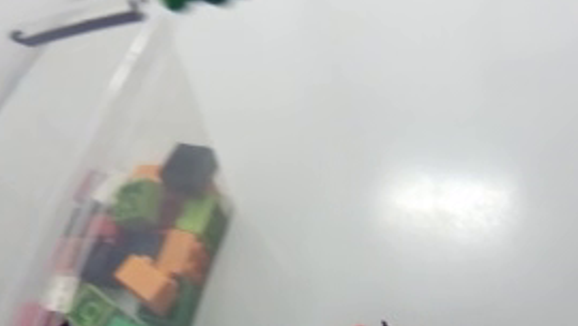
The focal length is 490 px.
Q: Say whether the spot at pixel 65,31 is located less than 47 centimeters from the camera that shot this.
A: yes
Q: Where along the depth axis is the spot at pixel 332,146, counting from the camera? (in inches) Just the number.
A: 15.3
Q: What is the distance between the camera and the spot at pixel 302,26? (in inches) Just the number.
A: 19.8
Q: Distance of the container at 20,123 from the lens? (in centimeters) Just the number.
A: 33.7
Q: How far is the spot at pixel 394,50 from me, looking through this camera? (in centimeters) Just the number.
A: 44.3
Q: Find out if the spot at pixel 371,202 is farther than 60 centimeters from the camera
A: no
